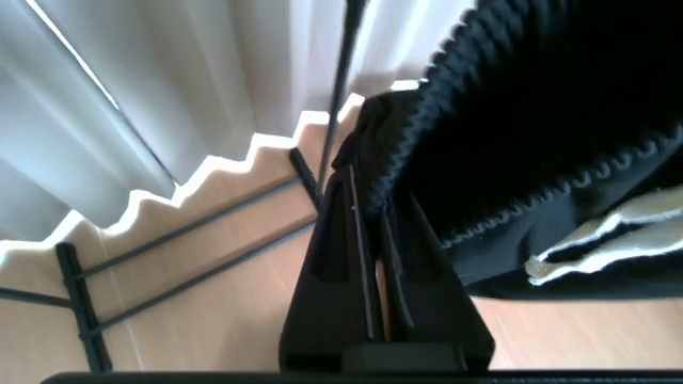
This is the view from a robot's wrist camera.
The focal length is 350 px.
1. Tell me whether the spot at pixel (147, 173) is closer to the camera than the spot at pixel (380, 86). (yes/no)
yes
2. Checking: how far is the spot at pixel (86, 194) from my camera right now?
~956 millimeters
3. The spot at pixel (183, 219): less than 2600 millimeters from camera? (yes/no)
yes
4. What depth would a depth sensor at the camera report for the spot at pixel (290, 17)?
~799 millimeters
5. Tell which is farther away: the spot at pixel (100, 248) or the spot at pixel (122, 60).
the spot at pixel (100, 248)
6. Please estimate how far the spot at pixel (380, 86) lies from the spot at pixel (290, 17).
~549 millimeters
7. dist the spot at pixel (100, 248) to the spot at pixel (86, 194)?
~213 millimeters
